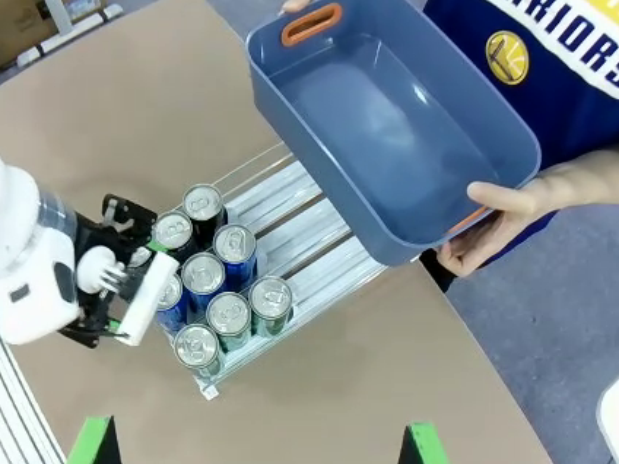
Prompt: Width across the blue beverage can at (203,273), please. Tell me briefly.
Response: In reality, the blue beverage can at (203,273) is 4.8 cm wide.

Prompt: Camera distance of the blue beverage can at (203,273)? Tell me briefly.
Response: The estimated depth of the blue beverage can at (203,273) from the camera is 61.9 cm.

